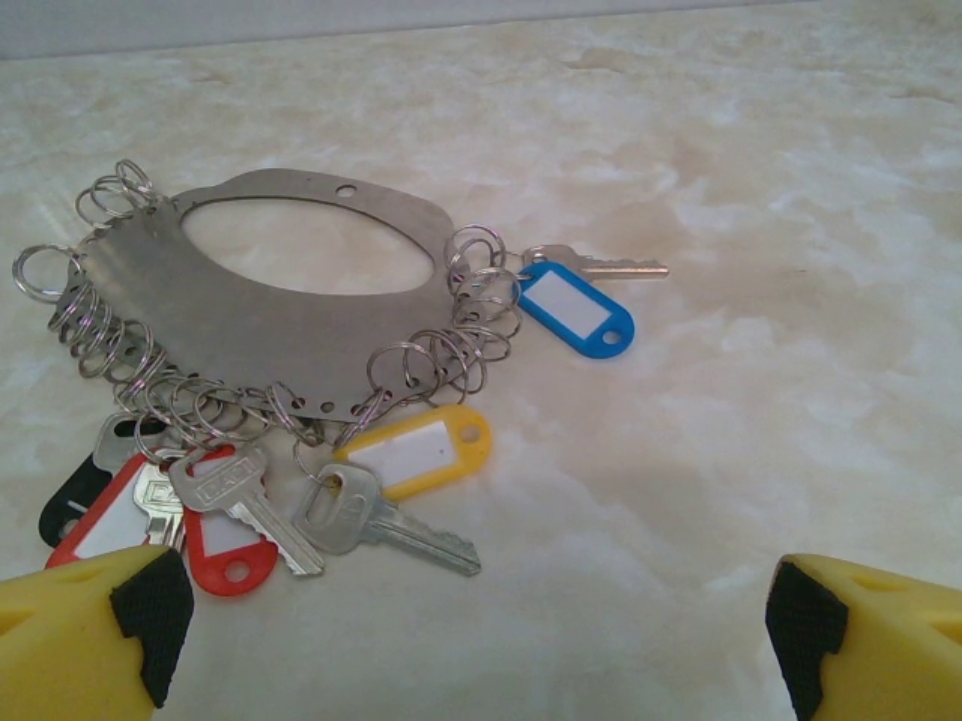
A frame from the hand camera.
After rotating the photo 90 degrees counterclockwise, is the yellow tag at (417, 451) higher or lower than the black tag at (69, 505)? higher
Which side of the frame, left or right, would you cut away to lose the blue tag at (574, 308) while keeping the red tag at (227, 556)? right
Is the list [the black tag at (69, 505), the blue tag at (574, 308)] already sorted by image x from largest to smallest, with x growing rightward? no
